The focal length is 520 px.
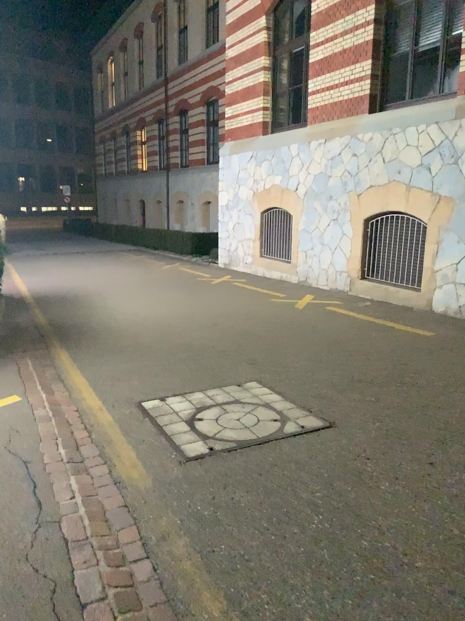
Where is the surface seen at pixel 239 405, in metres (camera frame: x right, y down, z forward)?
(0.06, 0.77, 3.94)

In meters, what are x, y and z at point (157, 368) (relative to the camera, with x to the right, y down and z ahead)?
(-0.68, 0.60, 4.77)

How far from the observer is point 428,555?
2260mm

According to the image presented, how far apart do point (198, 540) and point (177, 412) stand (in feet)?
4.88

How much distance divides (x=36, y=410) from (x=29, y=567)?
71.0 inches

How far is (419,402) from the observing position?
3.97 m

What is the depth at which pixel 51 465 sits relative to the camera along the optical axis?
3.01 m

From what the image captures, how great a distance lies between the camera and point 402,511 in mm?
2572

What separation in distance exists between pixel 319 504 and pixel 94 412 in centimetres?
193

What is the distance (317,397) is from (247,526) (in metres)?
1.73

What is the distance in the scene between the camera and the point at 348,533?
7.92ft

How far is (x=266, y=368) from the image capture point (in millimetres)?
4754

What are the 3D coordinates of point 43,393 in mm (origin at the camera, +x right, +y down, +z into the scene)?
(-1531, 726, 4219)

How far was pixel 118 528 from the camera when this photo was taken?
2439 mm

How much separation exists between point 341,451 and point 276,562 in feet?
3.63

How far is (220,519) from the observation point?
2.54 m

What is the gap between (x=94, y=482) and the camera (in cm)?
284
